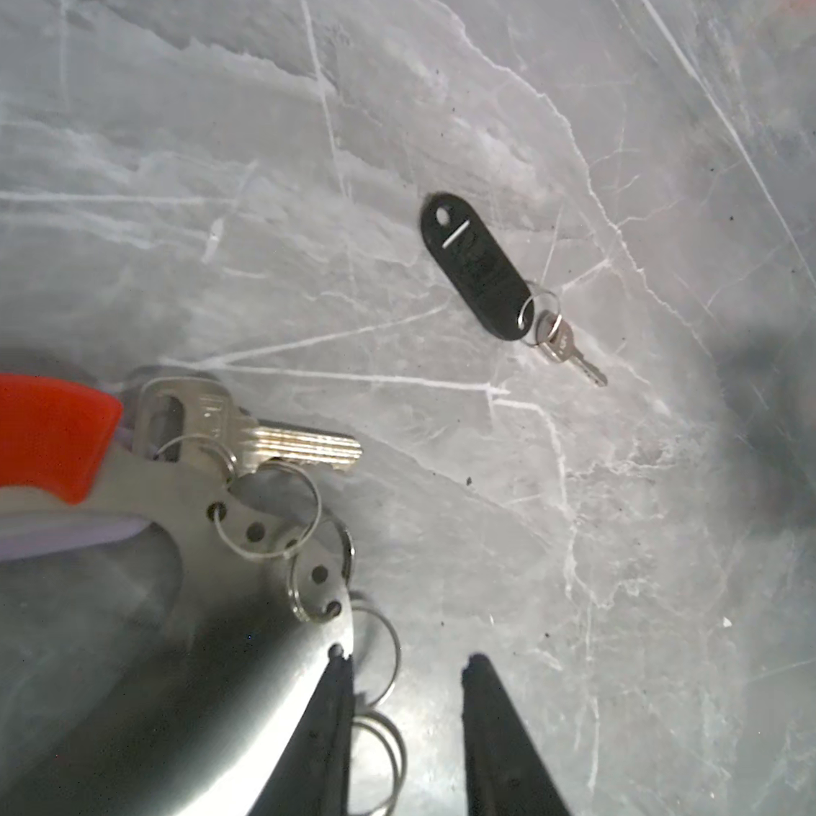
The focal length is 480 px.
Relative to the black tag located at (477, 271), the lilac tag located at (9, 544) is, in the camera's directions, 3.8 inches to the left, 2.5 inches down and 2.3 inches back.
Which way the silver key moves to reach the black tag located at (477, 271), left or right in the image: right.
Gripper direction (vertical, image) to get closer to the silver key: up.
